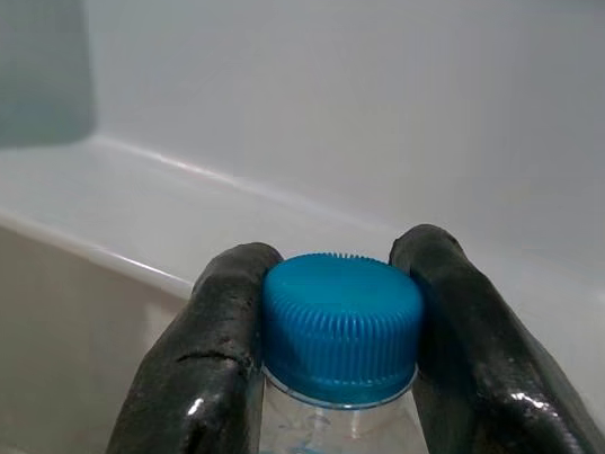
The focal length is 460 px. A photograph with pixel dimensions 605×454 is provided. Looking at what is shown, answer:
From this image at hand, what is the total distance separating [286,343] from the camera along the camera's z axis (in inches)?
2.88

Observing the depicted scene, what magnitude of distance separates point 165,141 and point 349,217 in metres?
0.089

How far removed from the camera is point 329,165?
173mm

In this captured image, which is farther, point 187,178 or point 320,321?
point 187,178

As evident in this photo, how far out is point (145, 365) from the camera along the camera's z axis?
63mm

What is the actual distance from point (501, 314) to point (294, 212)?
121 mm

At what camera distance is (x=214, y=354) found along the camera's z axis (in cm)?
6.1

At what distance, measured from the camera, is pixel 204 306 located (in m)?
0.070

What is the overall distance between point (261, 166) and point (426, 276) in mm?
116

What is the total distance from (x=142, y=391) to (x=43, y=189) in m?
0.150

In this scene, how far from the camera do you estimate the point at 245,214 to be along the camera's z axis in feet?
0.586

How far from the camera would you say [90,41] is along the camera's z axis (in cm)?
19.4

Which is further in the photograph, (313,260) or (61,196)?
(61,196)

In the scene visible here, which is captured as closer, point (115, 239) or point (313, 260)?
point (313, 260)

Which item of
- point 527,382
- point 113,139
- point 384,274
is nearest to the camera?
point 527,382

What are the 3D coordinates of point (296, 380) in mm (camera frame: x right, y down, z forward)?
(-1, 25, 74)

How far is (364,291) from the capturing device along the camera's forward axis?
0.255 feet

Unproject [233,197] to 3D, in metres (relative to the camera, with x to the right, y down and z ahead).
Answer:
(-0.028, -0.012, 0.186)

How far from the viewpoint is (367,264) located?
3.45 inches

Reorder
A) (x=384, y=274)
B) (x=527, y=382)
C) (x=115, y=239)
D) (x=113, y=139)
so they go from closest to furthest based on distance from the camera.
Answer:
(x=527, y=382) → (x=384, y=274) → (x=115, y=239) → (x=113, y=139)

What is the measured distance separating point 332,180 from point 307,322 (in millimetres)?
109

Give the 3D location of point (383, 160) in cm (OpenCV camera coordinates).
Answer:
(2.9, -2.4, 16.4)
